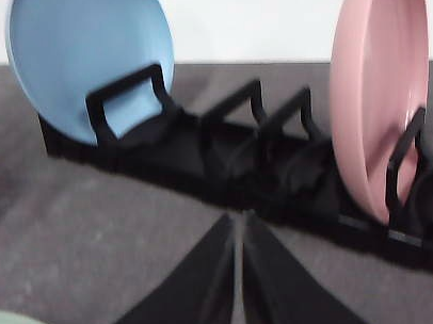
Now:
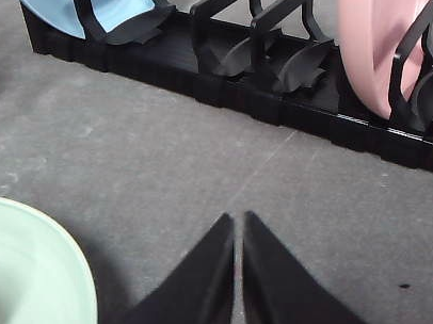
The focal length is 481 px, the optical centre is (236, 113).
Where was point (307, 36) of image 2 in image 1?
[307, 137]
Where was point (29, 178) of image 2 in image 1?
[41, 289]
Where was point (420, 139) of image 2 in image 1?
[419, 242]
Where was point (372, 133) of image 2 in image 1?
[373, 235]
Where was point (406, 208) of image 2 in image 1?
[411, 314]
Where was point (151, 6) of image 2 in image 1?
[160, 109]
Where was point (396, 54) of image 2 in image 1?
[389, 164]
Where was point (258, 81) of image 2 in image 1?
[261, 184]
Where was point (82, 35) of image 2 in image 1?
[94, 142]
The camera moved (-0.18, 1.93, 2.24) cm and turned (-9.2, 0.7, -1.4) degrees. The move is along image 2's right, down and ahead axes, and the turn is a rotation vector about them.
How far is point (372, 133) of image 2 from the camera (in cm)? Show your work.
In image 1: (373, 235)
Lens distortion: small
Corrected for the turn = (373, 235) rotated by (9.2, -0.7, 1.4) degrees = (361, 158)
Shift in y = 158 - 133 = 25 px
Pixels from centre = 158 - 113 = 45 px
Depth = (focal length * move down - pixels from centre * move ahead) / shift = (481 * 1.93 - 45 * 2.24) / 25 = (928.33 - 100.8) / 25 = 827.53 / 25 = 33.1 cm
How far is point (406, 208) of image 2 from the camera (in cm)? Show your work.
In image 1: (411, 314)
Lens distortion: small
Corrected for the turn = (411, 314) rotated by (9.2, -0.7, 1.4) degrees = (392, 231)
Shift in y = 231 - 208 = 23 px
Pixels from centre = 231 - 113 = 118 px
Depth = (focal length * move down - pixels from centre * move ahead) / shift = (481 * 1.93 - 118 * 2.24) / 23 = (928.33 - 264.32) / 23 = 664.01 / 23 = 28.9 cm
